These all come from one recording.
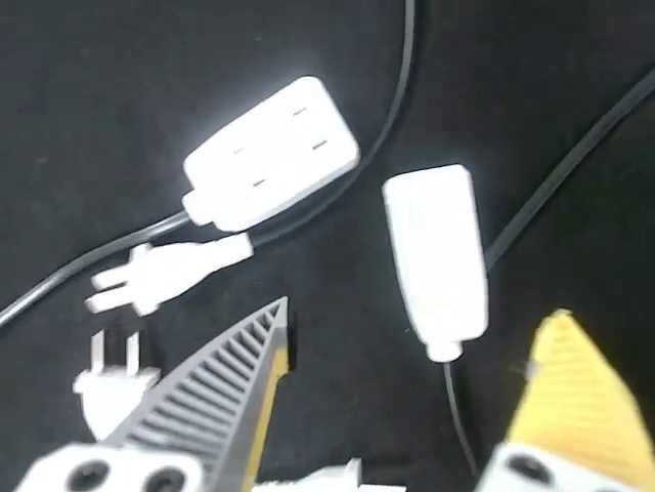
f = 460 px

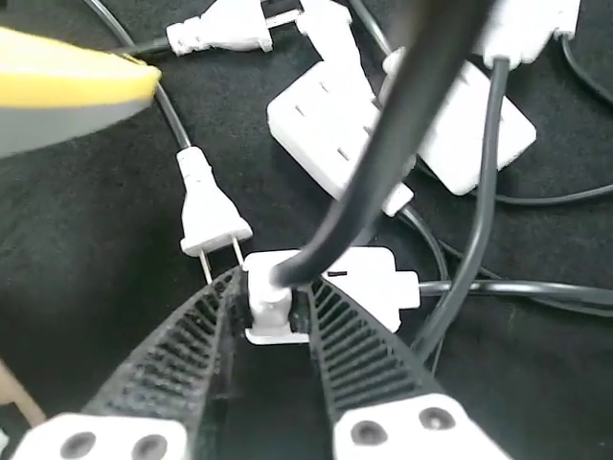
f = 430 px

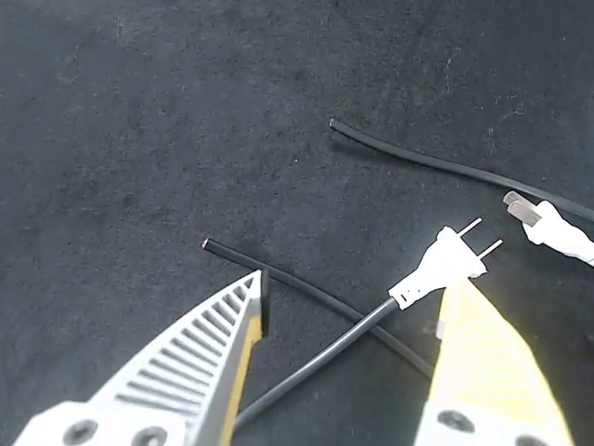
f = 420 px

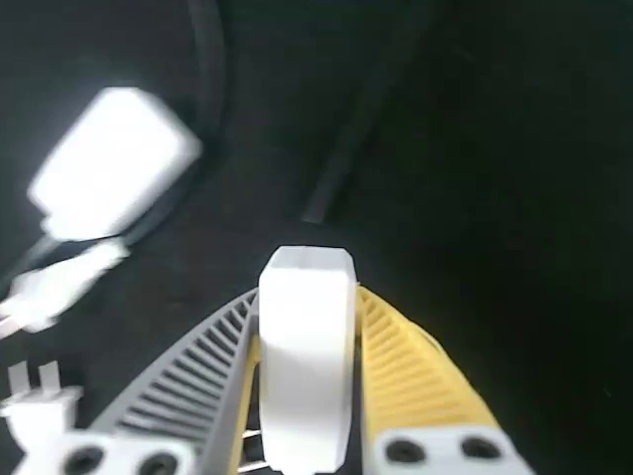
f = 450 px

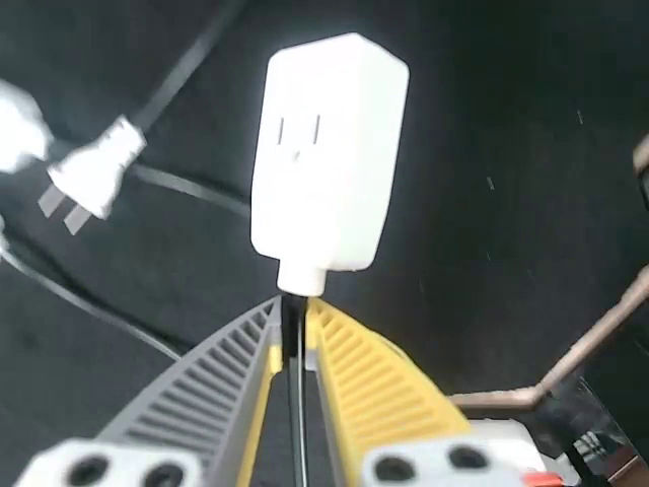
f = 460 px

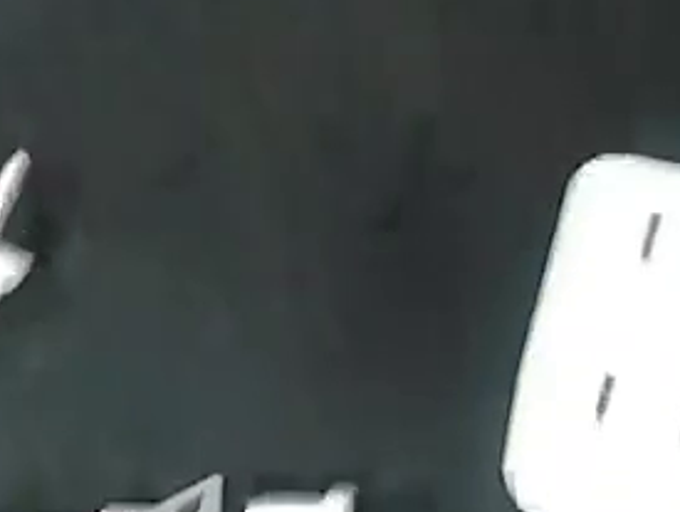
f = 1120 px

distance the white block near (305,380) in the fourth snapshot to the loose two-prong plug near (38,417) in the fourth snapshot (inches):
4.9
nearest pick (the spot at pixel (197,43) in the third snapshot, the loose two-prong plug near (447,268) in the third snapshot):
loose two-prong plug near (447,268) in the third snapshot
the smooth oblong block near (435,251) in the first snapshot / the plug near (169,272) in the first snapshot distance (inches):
3.3
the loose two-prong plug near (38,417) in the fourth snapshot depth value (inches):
6.7
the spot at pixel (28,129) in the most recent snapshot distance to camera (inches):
6.6
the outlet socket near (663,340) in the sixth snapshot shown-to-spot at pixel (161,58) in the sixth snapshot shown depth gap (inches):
0.9
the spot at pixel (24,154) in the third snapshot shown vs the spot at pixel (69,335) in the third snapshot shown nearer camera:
spot at pixel (69,335) in the third snapshot shown
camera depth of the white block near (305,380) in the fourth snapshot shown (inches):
4.3
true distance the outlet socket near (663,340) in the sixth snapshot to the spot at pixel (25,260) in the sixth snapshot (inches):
3.5
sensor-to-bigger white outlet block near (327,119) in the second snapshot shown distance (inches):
5.7
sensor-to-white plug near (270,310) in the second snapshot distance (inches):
4.7
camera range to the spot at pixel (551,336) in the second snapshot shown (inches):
5.9
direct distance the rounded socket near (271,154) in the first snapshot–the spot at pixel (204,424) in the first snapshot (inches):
3.2
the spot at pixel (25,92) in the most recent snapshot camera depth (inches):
6.7
